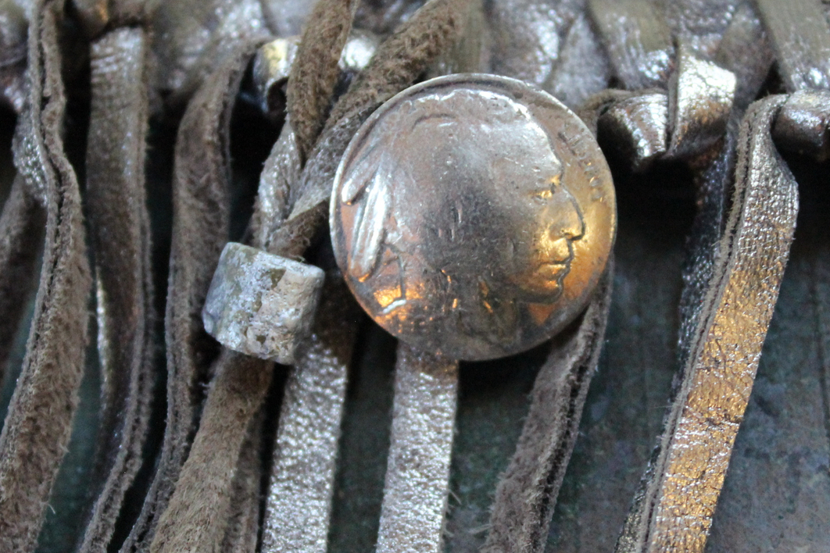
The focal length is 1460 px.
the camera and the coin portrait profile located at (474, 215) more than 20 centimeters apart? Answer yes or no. No
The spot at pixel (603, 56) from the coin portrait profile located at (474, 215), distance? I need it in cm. Around 2.4 centimeters.
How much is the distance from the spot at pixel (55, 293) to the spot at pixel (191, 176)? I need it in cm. ~1.5 centimeters
